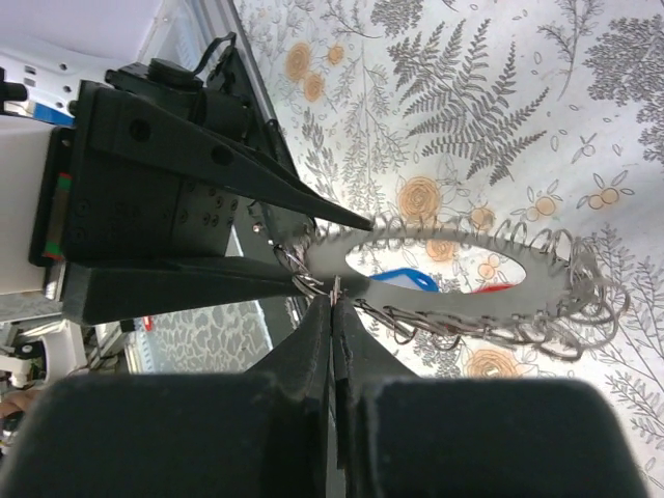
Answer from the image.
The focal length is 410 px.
Quick one: the surface at (67,149) or the surface at (479,36), which is farther out from the camera? -> The farther one is the surface at (479,36).
How far back from the surface at (223,158) is the surface at (229,365) along the optical axis, in cm? A rough figure will do. -> It's 37 cm deeper.
i need the depth for the surface at (47,250)
[cm] A rough figure will do. -> I'd estimate 14 cm.
farther from camera: the surface at (471,365) or the surface at (202,341)? -> The surface at (202,341) is farther.
